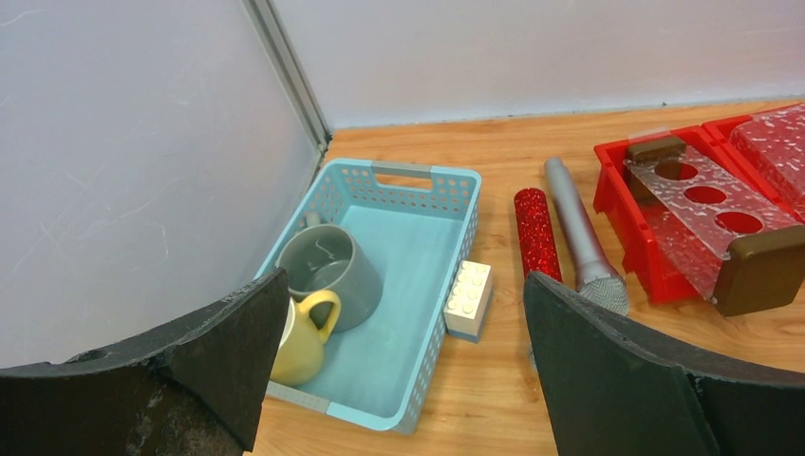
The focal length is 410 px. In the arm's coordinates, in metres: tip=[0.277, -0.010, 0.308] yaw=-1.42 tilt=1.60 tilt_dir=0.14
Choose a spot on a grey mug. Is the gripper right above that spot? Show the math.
Grey mug: pixel (323, 260)
Going straight down, the gripper lands: below the image
Gap right in the image: about -0.153 m
Gap up in the image: about 0.206 m
Image right, in the arm's axes = (cos(yaw), sin(yaw)) = (cos(-1.42), sin(-1.42)) = (0.150, -0.989)
Image up, in the arm's axes = (-sin(yaw), cos(yaw)) = (0.989, 0.150)
Move = gap right * image right + gap up * image up = -0.153 * (0.150, -0.989) + 0.206 * (0.989, 0.150) = (0.181, 0.182) m
New position = tip + move = (0.277, -0.010) + (0.181, 0.182) = (0.458, 0.172) m
Length of the move = sqrt(0.181^2 + 0.182^2) = 0.257 m
Lined up (within 0.02 m)? 0.257 >= 0.02, so no
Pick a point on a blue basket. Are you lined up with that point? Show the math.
Blue basket: pixel (412, 225)
Going straight down, the gripper lands: below the image
Gap right in the image: about -0.054 m
Gap up in the image: about 0.284 m
Image right, in the arm's axes = (cos(yaw), sin(yaw)) = (cos(-1.42), sin(-1.42)) = (0.150, -0.989)
Image up, in the arm's axes = (-sin(yaw), cos(yaw)) = (0.989, 0.150)
Move = gap right * image right + gap up * image up = -0.054 * (0.150, -0.989) + 0.284 * (0.989, 0.150) = (0.273, 0.096) m
New position = tip + move = (0.277, -0.010) + (0.273, 0.096) = (0.550, 0.086) m
Length of the move = sqrt(0.273^2 + 0.096^2) = 0.289 m
Lined up (within 0.02 m)? 0.289 >= 0.02, so no
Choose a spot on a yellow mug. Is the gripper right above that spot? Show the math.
Yellow mug: pixel (300, 353)
Going straight down, the gripper lands: below the image
Gap right in the image: about -0.155 m
Gap up in the image: about 0.086 m
Image right, in the arm's axes = (cos(yaw), sin(yaw)) = (cos(-1.42), sin(-1.42)) = (0.150, -0.989)
Image up, in the arm's axes = (-sin(yaw), cos(yaw)) = (0.989, 0.150)
Move = gap right * image right + gap up * image up = -0.155 * (0.150, -0.989) + 0.086 * (0.989, 0.150) = (0.062, 0.166) m
New position = tip + move = (0.277, -0.010) + (0.062, 0.166) = (0.339, 0.156) m
Length of the move = sqrt(0.062^2 + 0.166^2) = 0.177 m
Lined up (within 0.02 m)? 0.177 >= 0.02, so no
